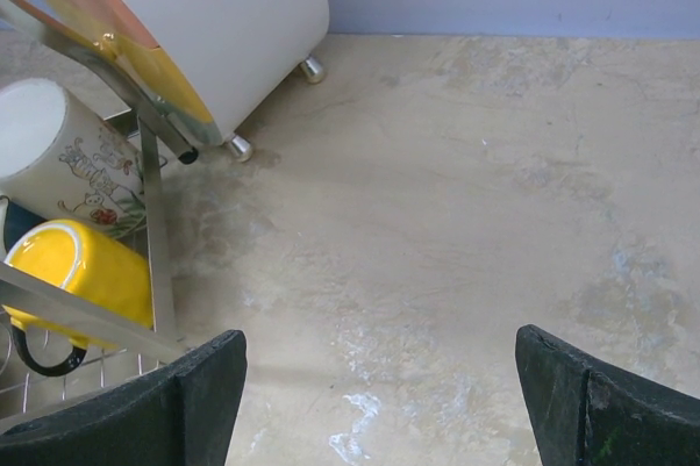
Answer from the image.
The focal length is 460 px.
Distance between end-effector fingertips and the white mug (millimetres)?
339mm.
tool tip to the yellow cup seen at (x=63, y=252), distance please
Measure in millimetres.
300mm.
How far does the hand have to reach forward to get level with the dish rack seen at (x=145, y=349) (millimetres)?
87mm.
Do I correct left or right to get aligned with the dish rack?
Left.
